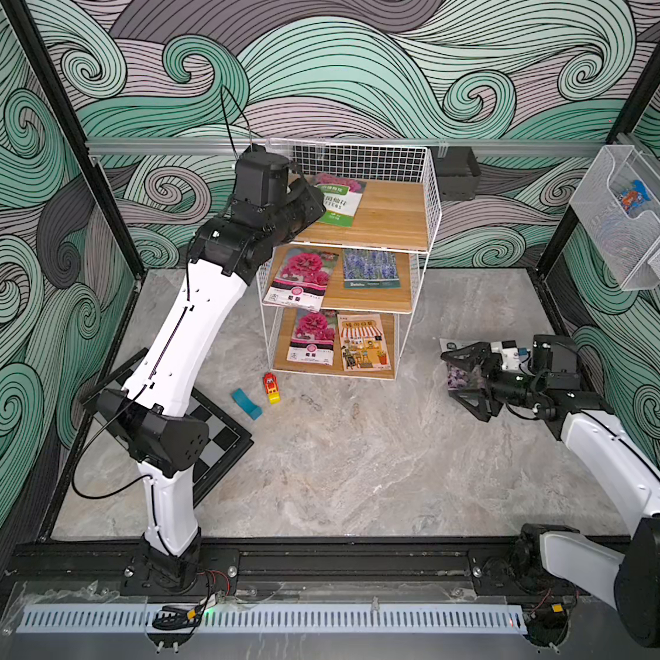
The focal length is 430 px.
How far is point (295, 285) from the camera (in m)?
0.859
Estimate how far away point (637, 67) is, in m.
0.851
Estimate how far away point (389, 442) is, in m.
0.910
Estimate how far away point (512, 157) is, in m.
1.020
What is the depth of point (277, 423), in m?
0.939
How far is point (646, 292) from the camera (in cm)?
89.1
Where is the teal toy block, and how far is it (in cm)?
(237, 394), 97.7 cm
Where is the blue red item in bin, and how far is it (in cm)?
(637, 195), 84.1 cm
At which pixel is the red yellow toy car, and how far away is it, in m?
(270, 381), 0.978 m
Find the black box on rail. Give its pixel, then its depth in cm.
(458, 172), 97.5 cm
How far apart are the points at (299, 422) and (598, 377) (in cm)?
73.7
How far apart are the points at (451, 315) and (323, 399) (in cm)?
42.5
